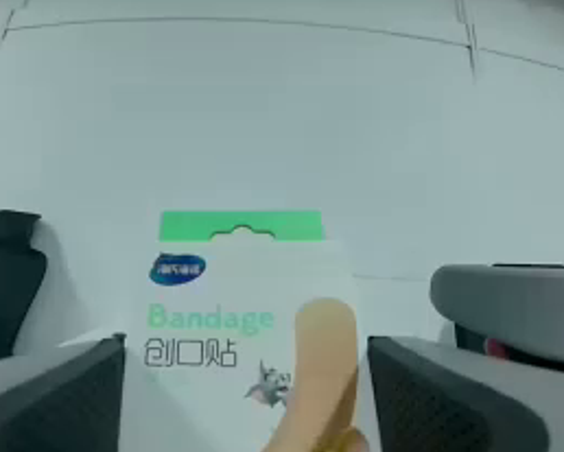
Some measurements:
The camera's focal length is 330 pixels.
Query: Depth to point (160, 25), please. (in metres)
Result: That's 1.344 m.
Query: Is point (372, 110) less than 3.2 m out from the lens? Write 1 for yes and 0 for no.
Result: 1
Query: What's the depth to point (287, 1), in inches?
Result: Maybe 54.5 in.
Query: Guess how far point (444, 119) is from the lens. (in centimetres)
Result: It's about 137.4 cm away.
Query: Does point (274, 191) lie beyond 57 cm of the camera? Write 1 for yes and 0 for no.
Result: 1
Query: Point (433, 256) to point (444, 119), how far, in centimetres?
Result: roughly 61.6 cm
